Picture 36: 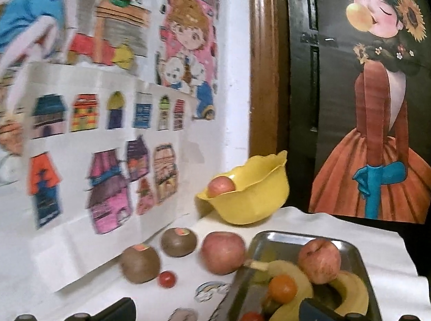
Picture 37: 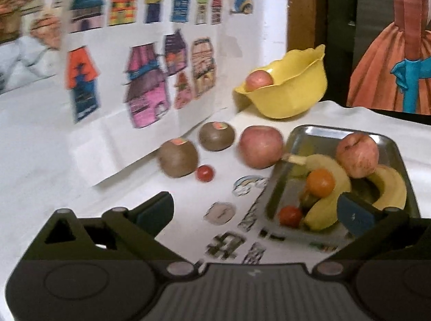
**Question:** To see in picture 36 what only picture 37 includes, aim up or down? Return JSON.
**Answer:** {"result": "down"}

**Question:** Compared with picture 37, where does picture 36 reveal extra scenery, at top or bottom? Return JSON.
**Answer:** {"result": "top"}

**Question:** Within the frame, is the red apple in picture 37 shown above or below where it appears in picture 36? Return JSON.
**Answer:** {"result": "above"}

